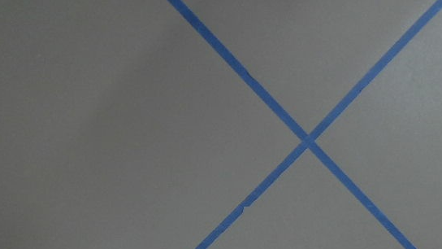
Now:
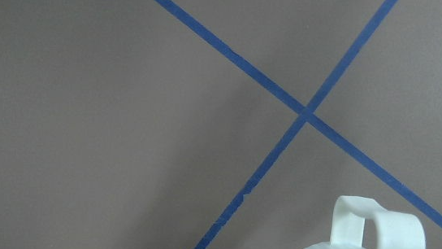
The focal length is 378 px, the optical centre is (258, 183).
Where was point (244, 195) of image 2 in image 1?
[245, 207]
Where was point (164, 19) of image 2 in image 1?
[188, 36]
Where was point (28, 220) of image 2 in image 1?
[31, 213]
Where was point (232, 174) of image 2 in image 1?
[236, 188]
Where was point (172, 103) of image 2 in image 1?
[187, 117]
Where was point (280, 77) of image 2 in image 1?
[289, 106]
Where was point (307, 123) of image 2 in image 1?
[307, 150]
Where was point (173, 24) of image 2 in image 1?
[196, 42]
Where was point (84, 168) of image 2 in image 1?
[95, 168]
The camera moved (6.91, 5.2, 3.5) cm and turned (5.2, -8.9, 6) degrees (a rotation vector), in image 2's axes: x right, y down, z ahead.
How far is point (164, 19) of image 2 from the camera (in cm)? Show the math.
Same point in image 1: (188, 36)
Lens distortion: small
With the camera's turn undone = (188, 36) rotated by (-5.2, 8.9, -6) degrees = (236, 81)
Shift in x = 236 - 164 = 72 px
Pixels from centre = 236 - 258 = -22 px
Depth = (focal length * move right - pixels from centre * move ahead) / shift = (378 * 6.91 - (-22) * 3.5) / 72 = (2611.98 - (-77)) / 72 = 2688.98 / 72 = 37.3 cm
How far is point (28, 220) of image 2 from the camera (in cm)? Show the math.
Same point in image 1: (31, 213)
Lens distortion: small
With the camera's turn undone = (31, 213) rotated by (-5.2, 8.9, -6) degrees = (108, 264)
Shift in x = 108 - 28 = 80 px
Pixels from centre = 108 - 258 = -150 px
Depth = (focal length * move right - pixels from centre * move ahead) / shift = (378 * 6.91 - (-150) * 3.5) / 80 = (2611.98 - (-525)) / 80 = 3136.98 / 80 = 39.2 cm
